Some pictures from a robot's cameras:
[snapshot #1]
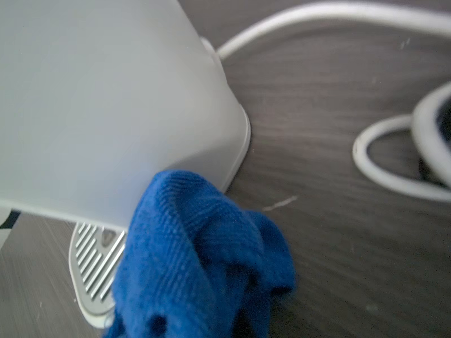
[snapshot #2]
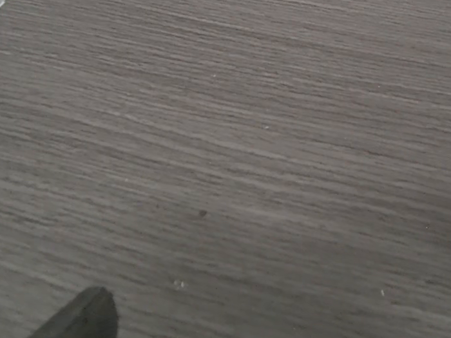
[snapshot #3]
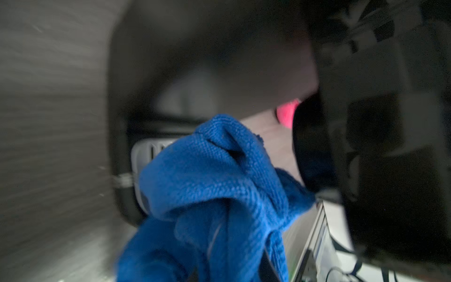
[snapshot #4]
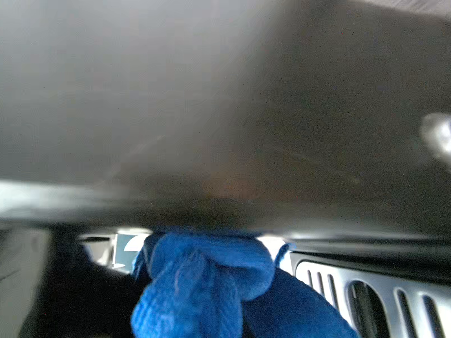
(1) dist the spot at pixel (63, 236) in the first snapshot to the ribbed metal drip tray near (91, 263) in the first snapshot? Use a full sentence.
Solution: The distance of the spot at pixel (63, 236) in the first snapshot from the ribbed metal drip tray near (91, 263) in the first snapshot is about 11.8 centimetres.
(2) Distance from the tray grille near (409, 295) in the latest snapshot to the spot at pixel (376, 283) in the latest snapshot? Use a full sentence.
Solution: As the crow flies, the spot at pixel (376, 283) in the latest snapshot to the tray grille near (409, 295) in the latest snapshot is 1.2 centimetres.
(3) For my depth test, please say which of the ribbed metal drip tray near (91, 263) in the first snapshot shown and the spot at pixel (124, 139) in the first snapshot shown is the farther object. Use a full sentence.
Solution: Checking the ribbed metal drip tray near (91, 263) in the first snapshot shown against the spot at pixel (124, 139) in the first snapshot shown, the farther from the camera turns out to be the ribbed metal drip tray near (91, 263) in the first snapshot shown.
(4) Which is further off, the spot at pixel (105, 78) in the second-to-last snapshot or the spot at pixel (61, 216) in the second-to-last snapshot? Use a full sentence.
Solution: For the spot at pixel (105, 78) in the second-to-last snapshot versus the spot at pixel (61, 216) in the second-to-last snapshot, the deeper object is the spot at pixel (105, 78) in the second-to-last snapshot.
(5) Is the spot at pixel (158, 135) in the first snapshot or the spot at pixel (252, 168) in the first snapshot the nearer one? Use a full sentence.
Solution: Checking the spot at pixel (158, 135) in the first snapshot against the spot at pixel (252, 168) in the first snapshot, the one with less depth is the spot at pixel (158, 135) in the first snapshot.
